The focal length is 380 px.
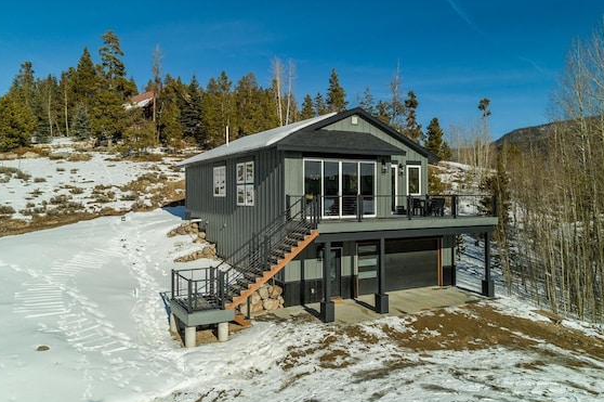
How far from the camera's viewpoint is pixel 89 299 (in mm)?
11403

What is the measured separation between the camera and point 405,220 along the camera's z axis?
1173cm

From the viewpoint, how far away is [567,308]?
14.9 meters

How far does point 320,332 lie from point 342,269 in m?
3.47

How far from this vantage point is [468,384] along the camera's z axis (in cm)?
675

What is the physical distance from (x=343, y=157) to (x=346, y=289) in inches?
174

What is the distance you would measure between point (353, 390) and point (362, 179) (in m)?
7.63

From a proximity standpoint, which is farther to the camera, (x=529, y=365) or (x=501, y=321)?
(x=501, y=321)

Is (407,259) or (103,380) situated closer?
(103,380)

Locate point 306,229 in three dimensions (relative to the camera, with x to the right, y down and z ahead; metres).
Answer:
(0.14, 0.78, 10.60)

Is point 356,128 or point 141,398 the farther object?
point 356,128

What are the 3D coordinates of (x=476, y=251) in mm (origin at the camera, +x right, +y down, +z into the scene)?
(11598, 3366, 25251)

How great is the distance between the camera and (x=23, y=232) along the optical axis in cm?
1935

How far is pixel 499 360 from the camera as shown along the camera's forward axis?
8.09m

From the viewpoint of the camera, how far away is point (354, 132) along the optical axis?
1378cm

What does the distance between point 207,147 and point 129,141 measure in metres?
10.8

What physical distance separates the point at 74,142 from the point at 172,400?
5053 cm

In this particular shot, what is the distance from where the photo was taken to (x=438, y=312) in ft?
36.8

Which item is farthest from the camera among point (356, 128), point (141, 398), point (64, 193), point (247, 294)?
point (64, 193)

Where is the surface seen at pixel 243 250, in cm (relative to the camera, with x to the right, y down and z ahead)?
(-211, 178, 1366)

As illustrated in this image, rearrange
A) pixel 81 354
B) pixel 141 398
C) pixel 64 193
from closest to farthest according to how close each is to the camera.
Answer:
pixel 141 398, pixel 81 354, pixel 64 193

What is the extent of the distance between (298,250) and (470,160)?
1734 inches

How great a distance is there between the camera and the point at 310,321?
1031 centimetres
